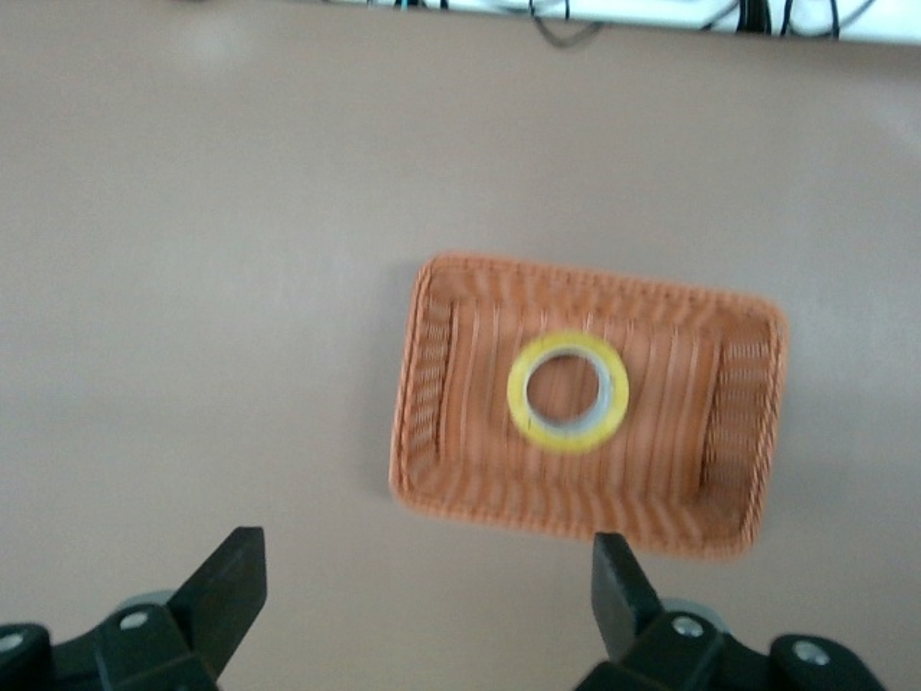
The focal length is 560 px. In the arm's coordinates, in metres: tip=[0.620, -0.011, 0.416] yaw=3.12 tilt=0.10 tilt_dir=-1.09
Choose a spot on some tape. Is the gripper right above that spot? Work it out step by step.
Tape: at (567, 392)
Spot straight below the gripper: (476, 412)
Error right in the image: about 0.094 m
Error up in the image: about 0.019 m
Image right, in the arm's axes = (cos(yaw), sin(yaw)) = (cos(3.12), sin(3.12)) = (-1.000, 0.022)
Image up, in the arm's axes = (-sin(yaw), cos(yaw)) = (-0.022, -1.000)
Move = error right * image right + error up * image up = 0.094 * (-1.000, 0.022) + 0.019 * (-0.022, -1.000) = (-0.094, -0.017) m
New position = tip + move = (0.620, -0.011) + (-0.094, -0.017) = (0.526, -0.028) m
Distance to move = sqrt((-0.094)^2 + (-0.017)^2) = 0.096 m
Lined up (within 0.02 m)? 0.096 >= 0.02, so no
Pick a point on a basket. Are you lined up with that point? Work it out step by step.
Basket: at (430, 375)
Spot straight below the gripper: (476, 412)
Error right in the image: about -0.043 m
Error up in the image: about 0.041 m
Image right, in the arm's axes = (cos(yaw), sin(yaw)) = (cos(3.12), sin(3.12)) = (-1.000, 0.022)
Image up, in the arm's axes = (-sin(yaw), cos(yaw)) = (-0.022, -1.000)
Move = error right * image right + error up * image up = -0.043 * (-1.000, 0.022) + 0.041 * (-0.022, -1.000) = (0.042, -0.042) m
New position = tip + move = (0.620, -0.011) + (0.042, -0.042) = (0.662, -0.053) m
Distance to move = sqrt(0.042^2 + (-0.042)^2) = 0.059 m
Lined up (within 0.02 m)? 0.059 >= 0.02, so no
